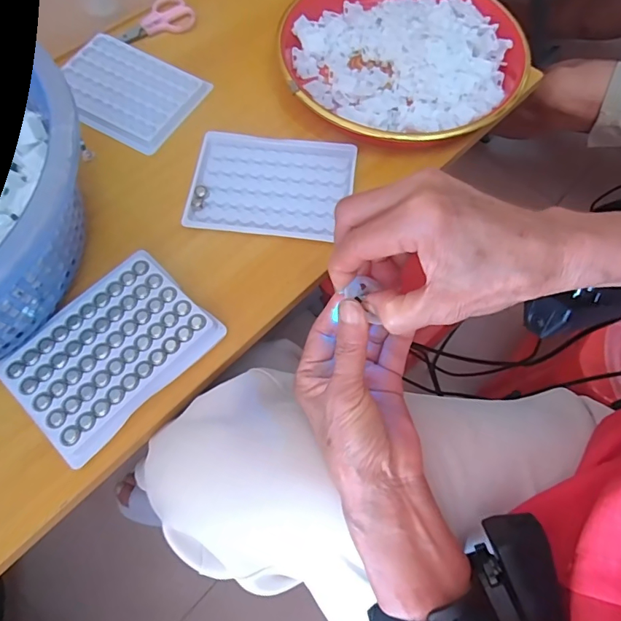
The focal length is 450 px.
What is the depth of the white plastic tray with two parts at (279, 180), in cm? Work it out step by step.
Edge pixels: (193, 177), (351, 193)
Actual span ~ 12.9 cm
Span in the image = sqrt((351 - 193)**2 + (193 - 177)**2) = 159 px
Distance from the camera = focal length * actual span / span in the image = 450 * 12.9 / 159 = 36.5 cm
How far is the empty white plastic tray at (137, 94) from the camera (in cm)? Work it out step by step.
Edge pixels: (65, 64), (182, 122)
Actual span ~ 11.7 cm
Span in the image = sqrt((182 - 65)**2 + (122 - 64)**2) = 131 px
Distance from the camera = focal length * actual span / span in the image = 450 * 11.7 / 131 = 40.2 cm
